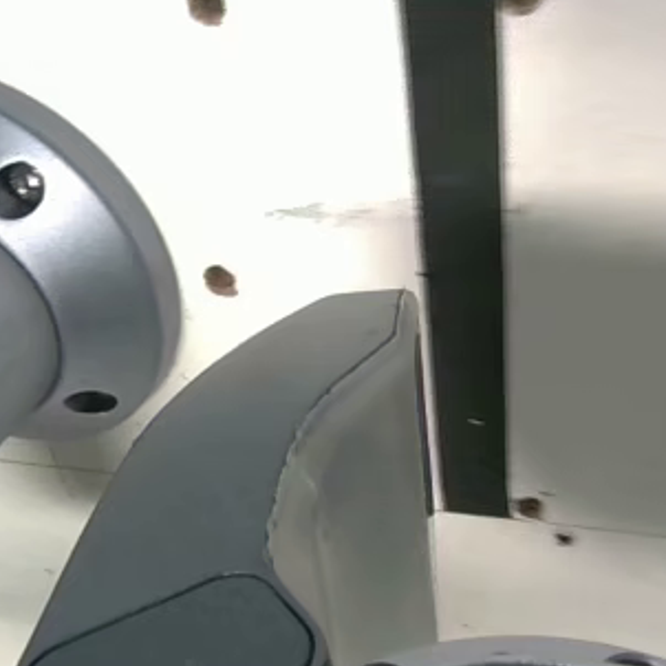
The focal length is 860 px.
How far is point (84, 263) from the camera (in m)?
0.20
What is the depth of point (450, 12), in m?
0.17
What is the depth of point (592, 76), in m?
0.17
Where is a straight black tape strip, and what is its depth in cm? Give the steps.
Position in the image: (455, 201)
Opposite edges: (420, 226), (504, 225)
Size in pixels = sqrt((504 - 420)^2 + (226 - 225)^2) = 84 px
True size: about 1.9 cm
Depth = focal length * true size / size in pixels = 860 * 1.9 / 84 = 19.5 cm
